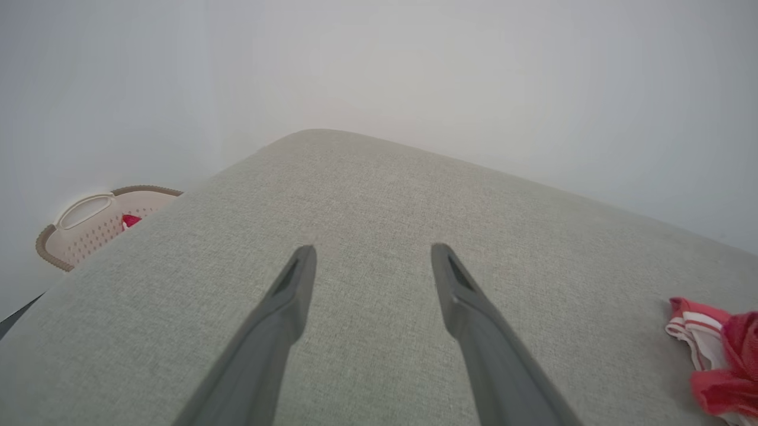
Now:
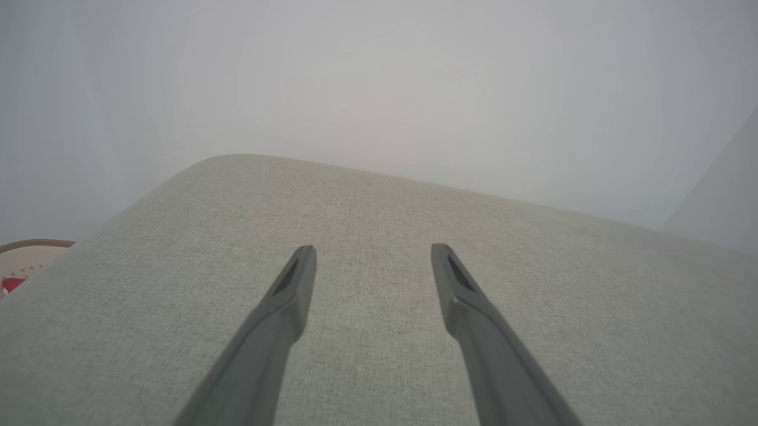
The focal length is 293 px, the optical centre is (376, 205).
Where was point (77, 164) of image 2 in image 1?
[186, 128]
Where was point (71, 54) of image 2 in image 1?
[192, 31]
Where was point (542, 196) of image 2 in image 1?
[622, 203]
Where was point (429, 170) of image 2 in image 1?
[501, 163]
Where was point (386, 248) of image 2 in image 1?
[462, 222]
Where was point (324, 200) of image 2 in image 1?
[404, 174]
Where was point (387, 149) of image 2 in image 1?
[461, 138]
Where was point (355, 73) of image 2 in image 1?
[439, 60]
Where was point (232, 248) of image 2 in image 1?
[328, 203]
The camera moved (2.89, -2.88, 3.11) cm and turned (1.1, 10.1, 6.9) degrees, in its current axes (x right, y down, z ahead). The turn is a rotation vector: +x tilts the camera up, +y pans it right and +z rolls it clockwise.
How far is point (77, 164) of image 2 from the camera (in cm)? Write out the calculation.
Same point in image 1: (186, 128)
Lens distortion: too large to triangulate
Depth by eye ≈ 64.6 cm
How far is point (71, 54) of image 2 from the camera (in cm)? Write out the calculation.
Same point in image 1: (192, 31)
Lens distortion: too large to triangulate
Depth by eye ≈ 55.5 cm
